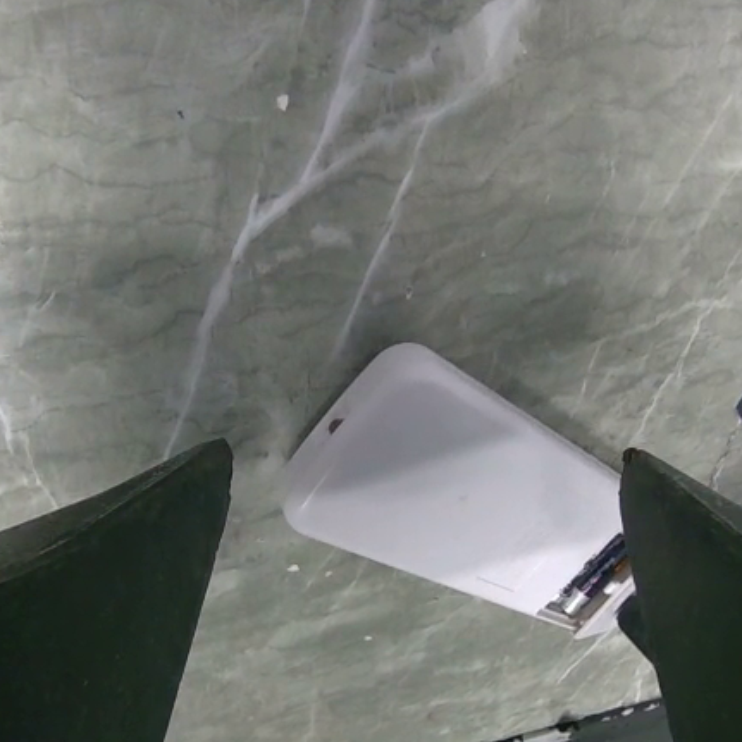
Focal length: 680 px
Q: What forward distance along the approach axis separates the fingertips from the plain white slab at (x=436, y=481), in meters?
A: 0.007 m
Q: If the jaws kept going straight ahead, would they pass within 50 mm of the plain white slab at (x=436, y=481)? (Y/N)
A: Y
